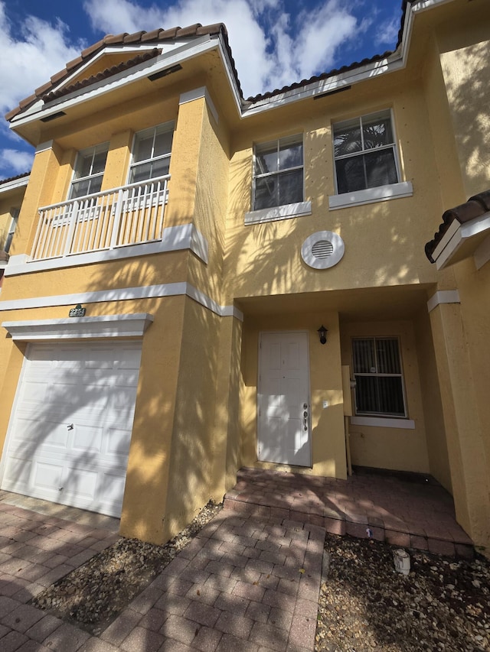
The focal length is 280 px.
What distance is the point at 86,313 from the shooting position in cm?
438

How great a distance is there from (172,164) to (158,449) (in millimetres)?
4379

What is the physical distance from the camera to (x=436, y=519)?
3.59 m

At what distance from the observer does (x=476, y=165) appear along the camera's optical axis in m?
3.67

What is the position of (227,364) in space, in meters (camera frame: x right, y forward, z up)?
(-0.30, 4.76, -0.66)

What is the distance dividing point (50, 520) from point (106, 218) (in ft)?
15.3

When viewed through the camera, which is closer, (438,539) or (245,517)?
(438,539)

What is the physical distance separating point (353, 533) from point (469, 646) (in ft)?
4.60

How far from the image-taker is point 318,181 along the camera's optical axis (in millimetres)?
4969

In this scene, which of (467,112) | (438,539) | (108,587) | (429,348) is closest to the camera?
(108,587)

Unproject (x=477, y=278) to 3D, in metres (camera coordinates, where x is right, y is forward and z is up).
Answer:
(2.96, 3.51, 0.60)

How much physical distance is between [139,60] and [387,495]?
330 inches

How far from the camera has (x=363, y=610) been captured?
2441 millimetres

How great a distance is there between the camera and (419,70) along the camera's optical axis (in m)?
4.70

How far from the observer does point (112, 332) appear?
408 centimetres

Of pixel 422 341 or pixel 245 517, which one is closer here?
pixel 245 517

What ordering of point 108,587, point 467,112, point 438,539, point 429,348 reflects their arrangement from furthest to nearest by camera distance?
point 429,348 → point 467,112 → point 438,539 → point 108,587

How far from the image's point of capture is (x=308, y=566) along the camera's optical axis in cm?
295

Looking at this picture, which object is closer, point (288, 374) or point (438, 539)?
point (438, 539)

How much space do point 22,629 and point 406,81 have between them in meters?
8.52

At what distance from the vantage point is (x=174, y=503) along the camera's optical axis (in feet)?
11.4

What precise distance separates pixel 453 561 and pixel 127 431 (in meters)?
4.24

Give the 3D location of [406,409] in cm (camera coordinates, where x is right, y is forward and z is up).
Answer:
(323, 550, -167)
